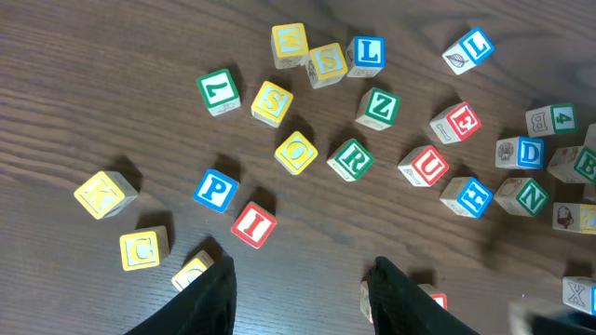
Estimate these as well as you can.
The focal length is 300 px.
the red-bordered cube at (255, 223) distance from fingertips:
176 millimeters
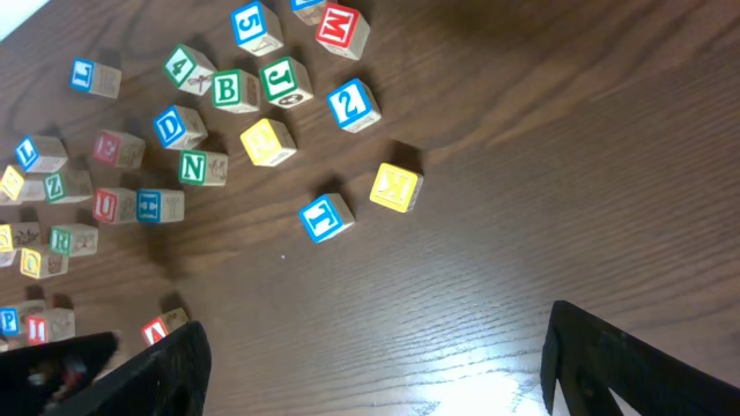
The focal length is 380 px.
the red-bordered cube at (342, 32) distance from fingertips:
258 millimeters
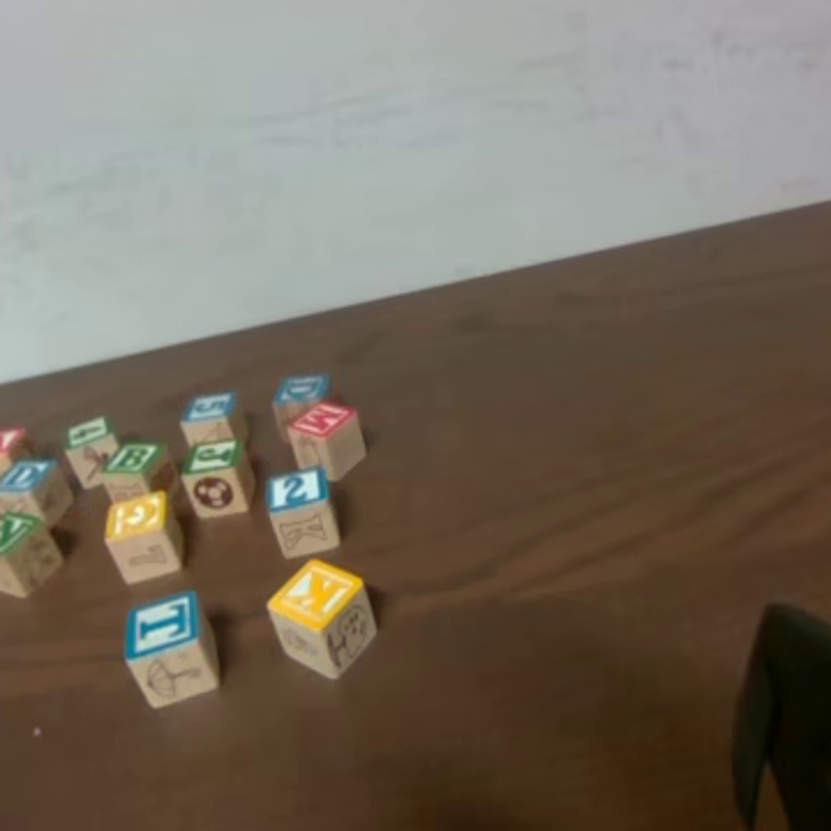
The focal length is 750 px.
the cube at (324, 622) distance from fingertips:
199 millimeters
